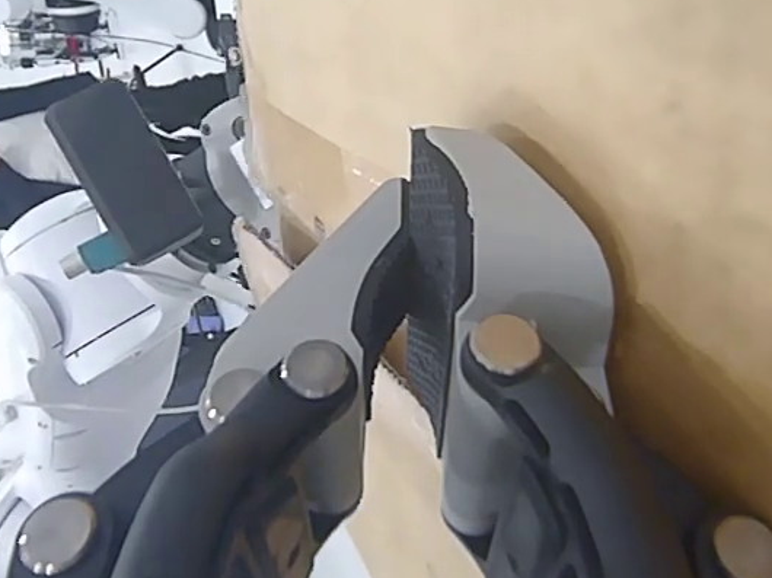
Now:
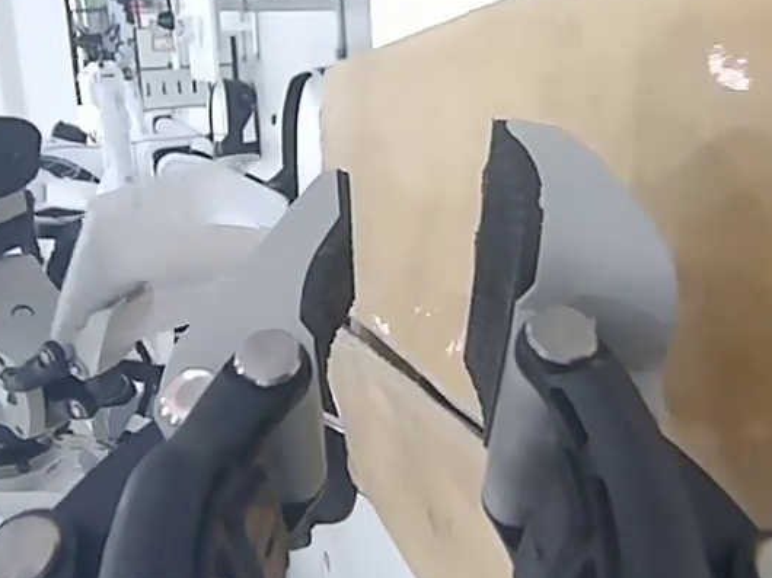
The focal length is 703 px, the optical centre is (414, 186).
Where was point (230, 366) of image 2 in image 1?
on the gripper
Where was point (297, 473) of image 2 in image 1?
on the gripper
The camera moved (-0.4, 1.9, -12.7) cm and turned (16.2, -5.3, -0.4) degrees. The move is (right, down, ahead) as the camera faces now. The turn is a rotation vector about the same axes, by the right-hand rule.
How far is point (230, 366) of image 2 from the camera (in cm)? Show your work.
Same point in image 1: it moves with the camera, so can't triangulate
Estimated depth ≈ 8.6 cm
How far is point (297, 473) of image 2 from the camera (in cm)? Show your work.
Same point in image 1: it moves with the camera, so can't triangulate
Estimated depth ≈ 8.5 cm
